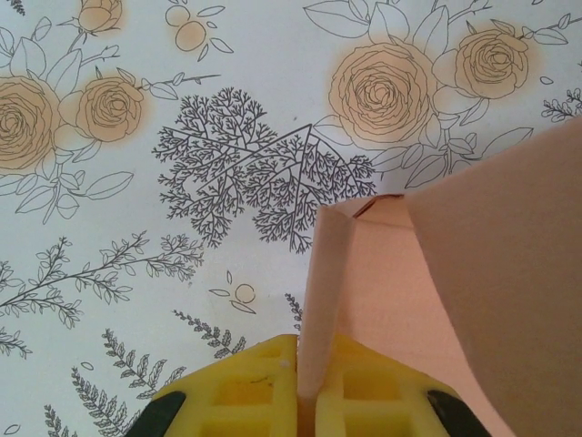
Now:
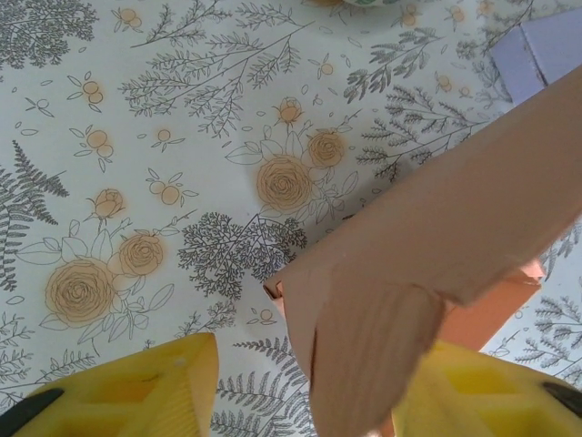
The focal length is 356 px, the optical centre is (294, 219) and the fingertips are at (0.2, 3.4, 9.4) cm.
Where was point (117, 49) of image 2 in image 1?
out of view
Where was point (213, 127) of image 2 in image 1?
out of view
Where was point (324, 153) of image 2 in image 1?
[484, 69]
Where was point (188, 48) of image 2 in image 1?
out of view
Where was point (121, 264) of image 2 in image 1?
[78, 110]
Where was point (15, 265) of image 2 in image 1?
out of view
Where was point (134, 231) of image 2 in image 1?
[115, 70]
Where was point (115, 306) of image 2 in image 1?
[44, 166]
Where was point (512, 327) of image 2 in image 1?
out of view
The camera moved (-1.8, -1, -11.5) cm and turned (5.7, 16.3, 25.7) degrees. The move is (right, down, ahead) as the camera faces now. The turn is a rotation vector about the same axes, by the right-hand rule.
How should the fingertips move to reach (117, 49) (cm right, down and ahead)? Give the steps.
Same point in image 1: out of view, so can't triangulate
Estimated depth ≈ 24.8 cm
Right of the camera ≈ -12.5 cm
Down from the camera ≈ -12.0 cm
From the fingertips = (right, down, depth) - fingertips = (-12.5, -12.0, 24.8) - (0.2, 3.4, 9.4) = (-12.7, -15.4, 15.4) cm
Would closing now pinch that exact spot? no
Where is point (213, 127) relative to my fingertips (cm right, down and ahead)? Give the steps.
Same point in image 1: out of view, so can't triangulate
Estimated depth ≈ 25.0 cm
Right of the camera = (x - centre x) · depth / focal length = (213 - 294) · 25.0 / 356 = -5.7 cm
Down from the camera = (y - centre y) · depth / focal length = (127 - 219) · 25.0 / 356 = -6.5 cm
From the fingertips = (right, down, depth) - fingertips = (-5.7, -6.5, 25.0) - (0.2, 3.4, 9.4) = (-5.9, -9.9, 15.6) cm
Would closing now pinch that exact spot? no
